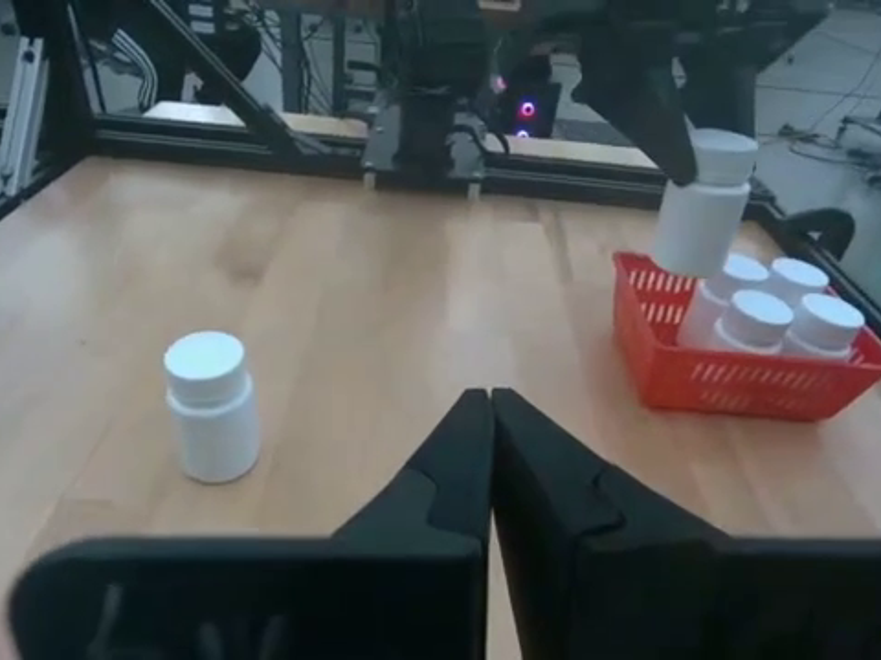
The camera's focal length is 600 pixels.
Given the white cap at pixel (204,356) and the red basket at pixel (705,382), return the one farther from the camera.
red basket
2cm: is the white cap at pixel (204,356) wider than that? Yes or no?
yes
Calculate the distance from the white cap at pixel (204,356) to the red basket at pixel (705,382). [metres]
0.285
